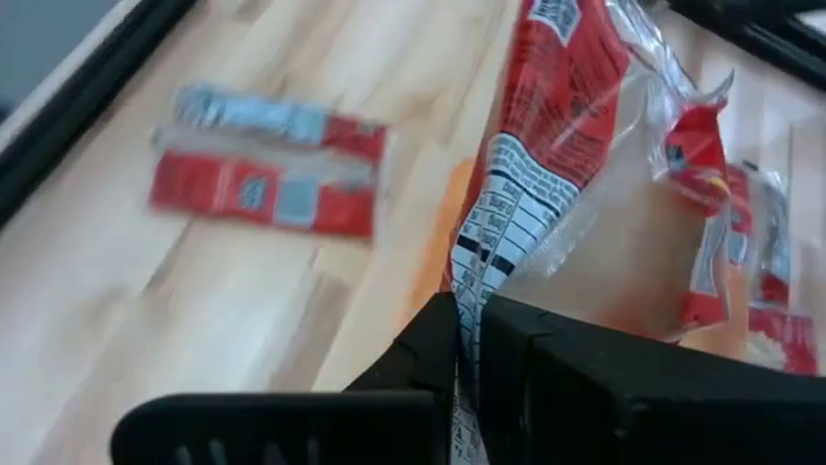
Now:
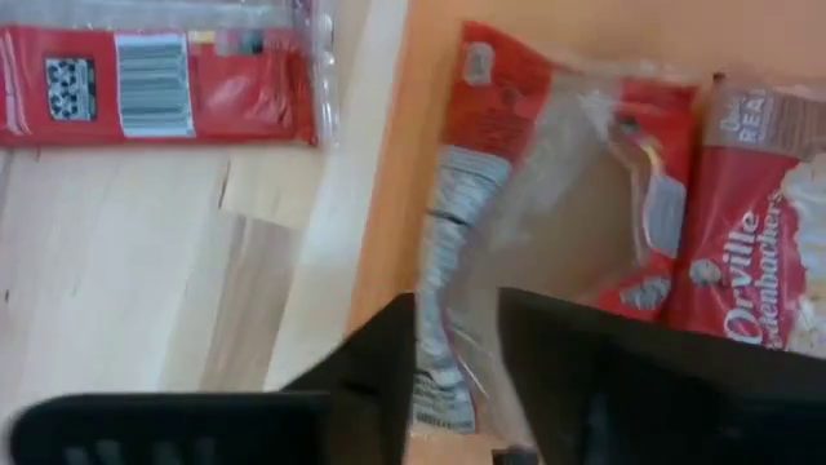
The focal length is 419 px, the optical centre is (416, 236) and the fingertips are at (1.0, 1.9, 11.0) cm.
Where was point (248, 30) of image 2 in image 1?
[350, 183]
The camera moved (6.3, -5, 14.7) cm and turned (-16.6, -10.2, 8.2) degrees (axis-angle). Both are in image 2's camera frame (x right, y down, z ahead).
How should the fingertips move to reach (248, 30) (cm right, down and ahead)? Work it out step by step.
Match in image 1: (350, 183)
Lens distortion: small
Corrected for the turn = (350, 183) rotated by (16.6, 10.2, -8.2) degrees = (407, 59)
Parallax in x = 407 − 248 = 159 px
Pixels from centre = 407 − 416 = -9 px
Depth = (focal length × move right − pixels from centre × move ahead) ÷ parallax = (419 × 6.3 − (-9) × 14.7) ÷ 159 = (2639.7 − (-132.3)) ÷ 159 = 2772 ÷ 159 = 17.4 cm
Right of the camera = (x − centre x) × depth ÷ focal length = (248 − 416) × 17.4 ÷ 419 = -7.0 cm
Down from the camera = (y − centre y) × depth ÷ focal length = (30 − 236) × 17.4 ÷ 419 = -8.6 cm
Offset = (right, down, depth) − fingertips = (-7.0, -8.6, 17.4) − (1.0, 1.9, 11.0) = (-8.0, -10.5, 6.4) cm
Is that point where the fingertips would close? no
